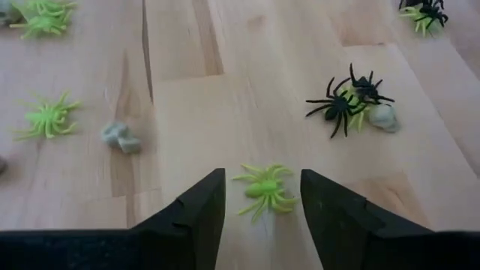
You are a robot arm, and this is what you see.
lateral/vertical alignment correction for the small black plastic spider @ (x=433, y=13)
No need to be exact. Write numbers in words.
Thirteen centimetres to the right / eight centimetres up.
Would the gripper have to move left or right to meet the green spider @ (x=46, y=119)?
Left.
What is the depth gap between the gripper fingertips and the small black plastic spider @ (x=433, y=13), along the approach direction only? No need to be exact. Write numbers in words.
Eleven centimetres.
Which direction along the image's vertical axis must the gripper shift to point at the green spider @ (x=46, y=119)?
Up.
